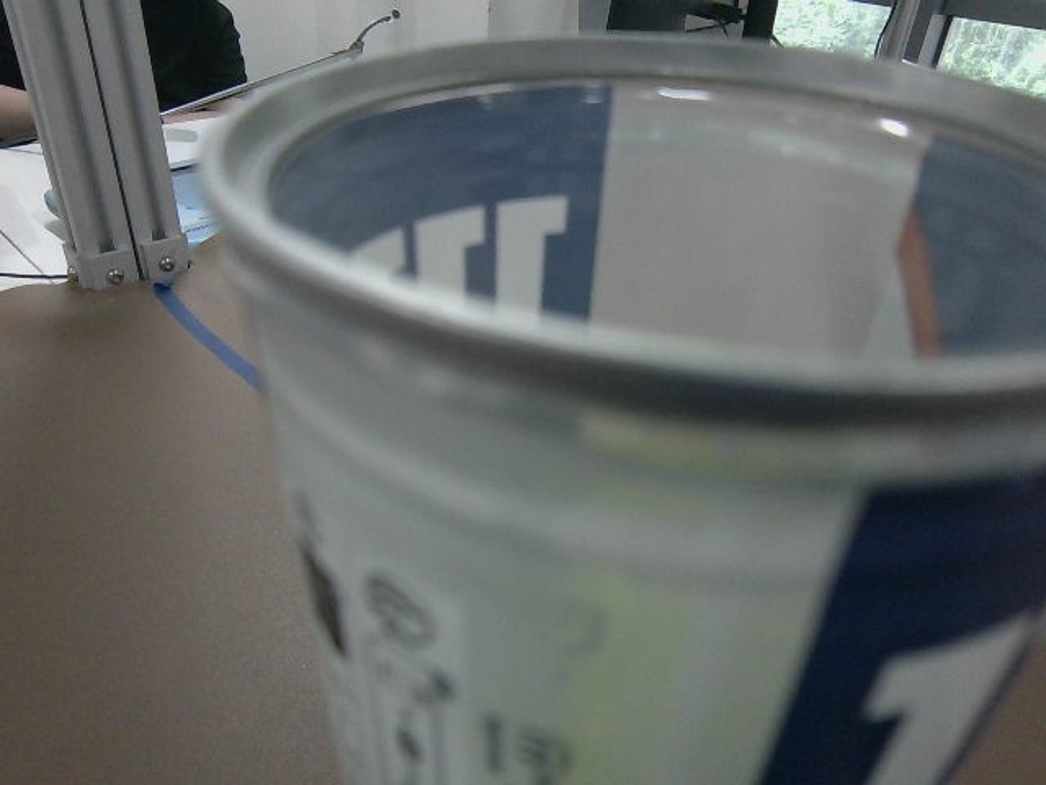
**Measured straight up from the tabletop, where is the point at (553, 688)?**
15.1 cm.

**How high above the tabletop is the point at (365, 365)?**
18.4 cm.

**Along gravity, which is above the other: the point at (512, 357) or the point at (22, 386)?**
The point at (512, 357).

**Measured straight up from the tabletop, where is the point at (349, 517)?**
16.1 cm.

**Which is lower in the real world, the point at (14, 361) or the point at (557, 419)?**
The point at (14, 361).

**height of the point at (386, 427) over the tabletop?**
17.7 cm.

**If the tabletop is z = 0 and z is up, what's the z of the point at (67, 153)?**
8.8 cm.

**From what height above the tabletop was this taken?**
23.4 cm.

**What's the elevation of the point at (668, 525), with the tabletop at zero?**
17.5 cm.

